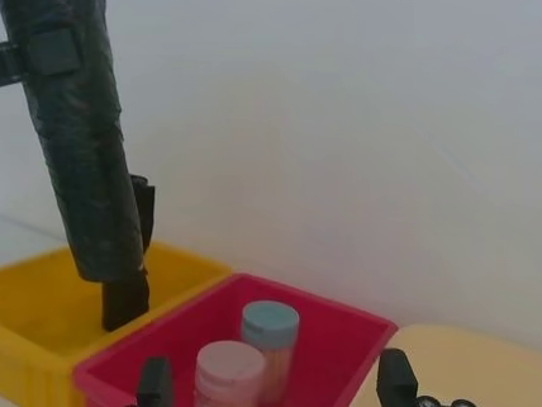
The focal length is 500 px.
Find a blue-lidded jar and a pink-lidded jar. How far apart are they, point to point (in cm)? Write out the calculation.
Blue-lidded jar: at (269, 321), depth: about 42.1 cm
Pink-lidded jar: at (229, 375), depth: about 34.3 cm
Gap across the image: about 4.0 cm
Depth gap = 42.1 - 34.3 = 7.8 cm
Straight-line distance = sqrt(gap across the image^2 + depth gap^2) = sqrt(4.0^2 + 7.8^2) = 8.8 cm
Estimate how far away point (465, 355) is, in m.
0.46
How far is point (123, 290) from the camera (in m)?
0.51
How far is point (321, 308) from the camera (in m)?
0.49
